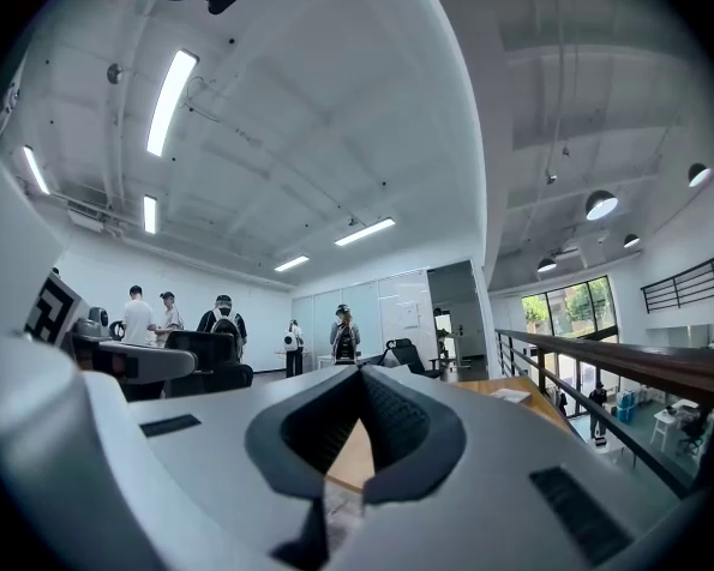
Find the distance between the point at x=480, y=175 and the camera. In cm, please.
117.0 centimeters

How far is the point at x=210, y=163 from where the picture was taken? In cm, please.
214.1 centimeters

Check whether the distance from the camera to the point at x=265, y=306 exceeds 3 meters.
yes

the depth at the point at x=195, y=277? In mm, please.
3805 millimeters

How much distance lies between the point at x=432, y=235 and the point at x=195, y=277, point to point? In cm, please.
588.5 centimeters

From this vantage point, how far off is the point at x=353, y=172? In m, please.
2.668 meters

